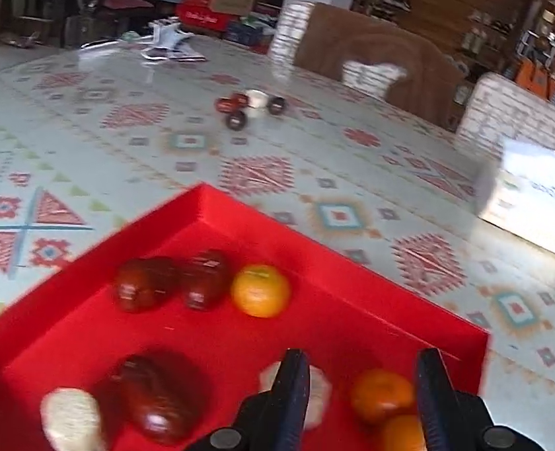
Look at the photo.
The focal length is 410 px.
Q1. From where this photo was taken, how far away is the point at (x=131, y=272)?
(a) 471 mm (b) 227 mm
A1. b

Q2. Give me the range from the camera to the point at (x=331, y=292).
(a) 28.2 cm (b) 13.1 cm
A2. a

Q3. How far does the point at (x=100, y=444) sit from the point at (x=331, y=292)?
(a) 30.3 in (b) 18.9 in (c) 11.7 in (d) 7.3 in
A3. d

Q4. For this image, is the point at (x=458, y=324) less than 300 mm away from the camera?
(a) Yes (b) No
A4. a

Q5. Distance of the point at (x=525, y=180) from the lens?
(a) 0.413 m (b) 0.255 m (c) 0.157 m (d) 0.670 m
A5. a

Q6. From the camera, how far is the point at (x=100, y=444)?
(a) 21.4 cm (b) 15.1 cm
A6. b

